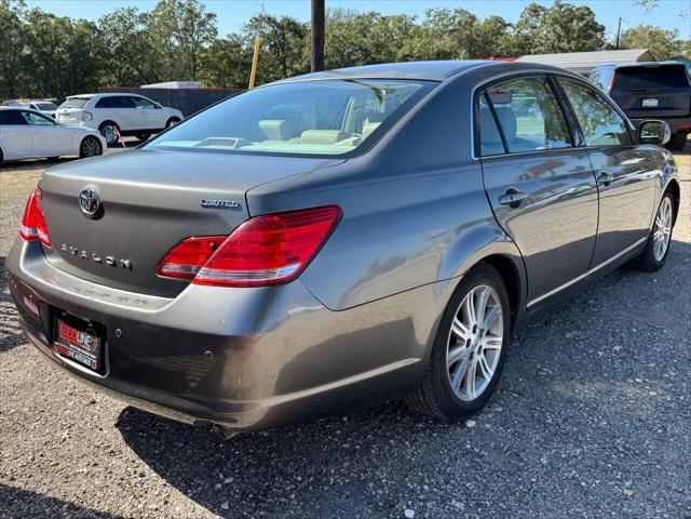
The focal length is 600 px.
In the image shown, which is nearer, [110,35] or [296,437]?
[296,437]

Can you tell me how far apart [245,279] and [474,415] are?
59.3 inches

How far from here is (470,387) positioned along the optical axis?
2850mm

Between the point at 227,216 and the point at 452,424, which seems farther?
the point at 452,424

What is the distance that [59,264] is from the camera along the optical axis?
8.14 feet

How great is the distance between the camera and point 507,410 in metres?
2.95

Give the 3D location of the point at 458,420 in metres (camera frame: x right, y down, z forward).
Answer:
(0.52, 0.74, 2.79)

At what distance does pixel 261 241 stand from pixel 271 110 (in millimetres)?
1271

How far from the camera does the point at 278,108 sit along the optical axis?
118 inches

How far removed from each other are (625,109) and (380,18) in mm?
61939

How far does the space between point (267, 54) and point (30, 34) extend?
20.5 m

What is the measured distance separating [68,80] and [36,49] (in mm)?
3476

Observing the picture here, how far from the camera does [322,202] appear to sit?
81.4 inches

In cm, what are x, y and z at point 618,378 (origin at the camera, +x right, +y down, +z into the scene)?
(147, 64, 326)

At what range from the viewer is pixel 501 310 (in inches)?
117

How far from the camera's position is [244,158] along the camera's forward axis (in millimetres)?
2426

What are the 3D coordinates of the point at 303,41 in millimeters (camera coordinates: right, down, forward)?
(-3732, -19531, 54250)

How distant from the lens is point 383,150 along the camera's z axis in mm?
2367

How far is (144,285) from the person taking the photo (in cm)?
214

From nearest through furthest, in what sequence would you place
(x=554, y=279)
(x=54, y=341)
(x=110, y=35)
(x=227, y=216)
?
(x=227, y=216) < (x=54, y=341) < (x=554, y=279) < (x=110, y=35)

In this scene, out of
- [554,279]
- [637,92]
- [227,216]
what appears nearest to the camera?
[227,216]

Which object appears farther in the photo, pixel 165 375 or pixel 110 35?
pixel 110 35

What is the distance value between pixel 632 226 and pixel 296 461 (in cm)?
302
